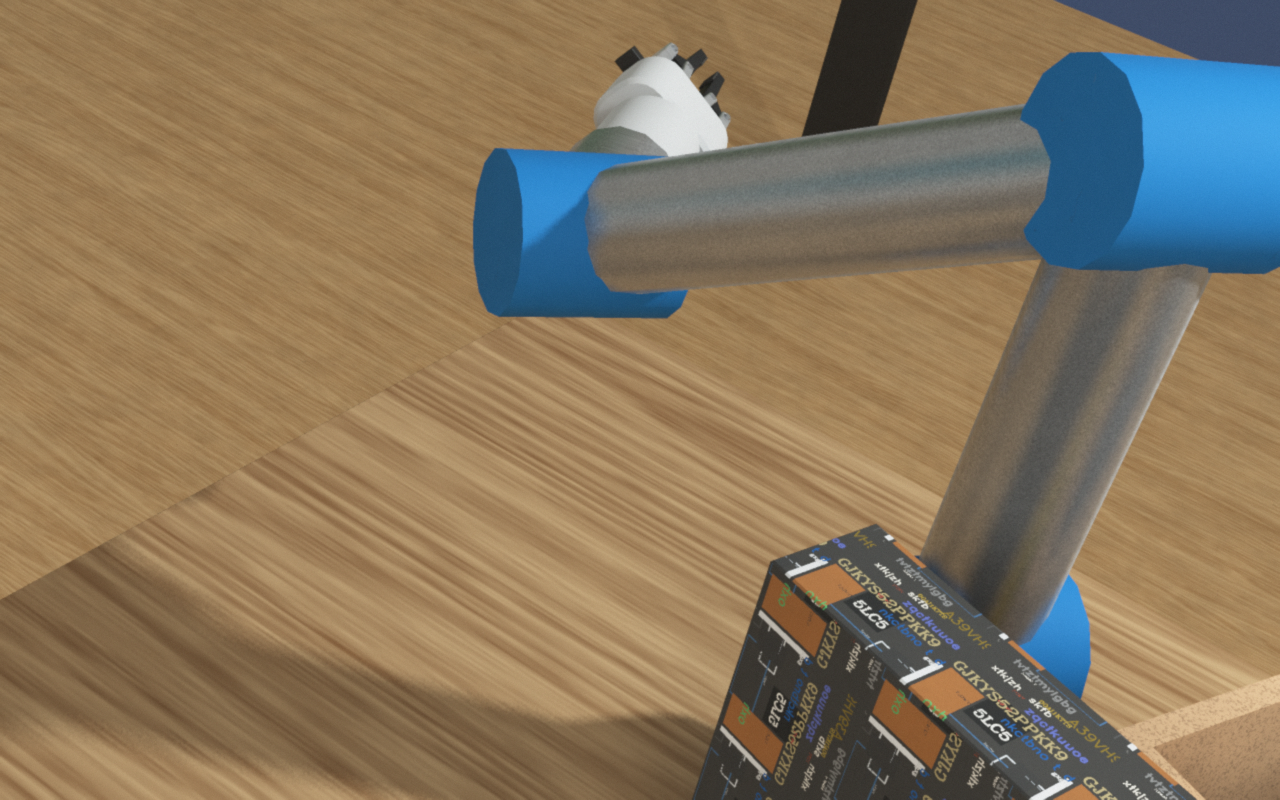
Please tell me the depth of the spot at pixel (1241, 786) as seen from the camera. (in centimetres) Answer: About 84.2 cm.
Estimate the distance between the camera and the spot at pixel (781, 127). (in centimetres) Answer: About 394.1 cm.
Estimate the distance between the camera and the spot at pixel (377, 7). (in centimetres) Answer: About 401.3 cm.
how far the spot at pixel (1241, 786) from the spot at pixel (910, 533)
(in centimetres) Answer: About 34.4 cm.
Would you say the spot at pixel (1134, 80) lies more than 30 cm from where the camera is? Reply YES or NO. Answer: YES.
